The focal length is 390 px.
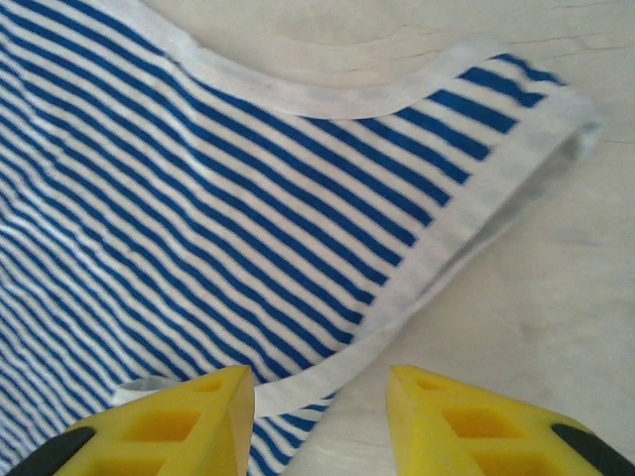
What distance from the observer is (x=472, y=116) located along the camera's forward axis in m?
0.13

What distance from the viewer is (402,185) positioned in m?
0.14

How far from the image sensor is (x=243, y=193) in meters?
0.17

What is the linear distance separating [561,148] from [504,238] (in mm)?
33

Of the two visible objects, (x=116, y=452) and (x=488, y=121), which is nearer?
(x=116, y=452)

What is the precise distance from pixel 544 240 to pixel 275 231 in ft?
0.32

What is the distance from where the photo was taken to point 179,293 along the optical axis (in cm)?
18.2

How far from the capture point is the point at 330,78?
0.15 meters

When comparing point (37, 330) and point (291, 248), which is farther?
point (37, 330)

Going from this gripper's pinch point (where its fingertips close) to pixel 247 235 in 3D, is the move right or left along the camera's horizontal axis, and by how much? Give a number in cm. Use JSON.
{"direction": "left", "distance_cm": 2.9}

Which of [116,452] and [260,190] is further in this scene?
[260,190]

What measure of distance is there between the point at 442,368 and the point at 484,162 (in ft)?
0.25

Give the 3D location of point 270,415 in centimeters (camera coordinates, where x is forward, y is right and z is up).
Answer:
(16.8, -1.8, -7.6)

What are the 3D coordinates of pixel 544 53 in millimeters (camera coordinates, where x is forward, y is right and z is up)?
(124, 74, 60)

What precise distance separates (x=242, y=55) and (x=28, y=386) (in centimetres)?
22.2

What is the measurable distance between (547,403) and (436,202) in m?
0.08

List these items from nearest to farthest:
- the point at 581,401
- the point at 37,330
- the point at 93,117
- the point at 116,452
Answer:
the point at 116,452, the point at 581,401, the point at 93,117, the point at 37,330

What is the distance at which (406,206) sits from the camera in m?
0.14

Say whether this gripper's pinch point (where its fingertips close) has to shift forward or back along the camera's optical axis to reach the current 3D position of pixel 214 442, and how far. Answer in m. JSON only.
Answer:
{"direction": "back", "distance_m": 0.030}

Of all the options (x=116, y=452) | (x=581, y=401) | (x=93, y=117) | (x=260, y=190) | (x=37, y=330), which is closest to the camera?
(x=116, y=452)

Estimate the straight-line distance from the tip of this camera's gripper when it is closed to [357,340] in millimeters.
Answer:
62

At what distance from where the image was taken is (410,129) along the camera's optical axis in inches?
5.46

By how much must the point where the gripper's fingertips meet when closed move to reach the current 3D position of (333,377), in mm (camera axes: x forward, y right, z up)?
(64, 7, -21)

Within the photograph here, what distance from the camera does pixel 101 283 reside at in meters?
0.20

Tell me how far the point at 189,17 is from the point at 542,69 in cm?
14.2

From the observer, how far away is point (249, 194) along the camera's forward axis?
164 mm

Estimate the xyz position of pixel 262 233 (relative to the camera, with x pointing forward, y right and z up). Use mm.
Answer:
(164, -21, 2)
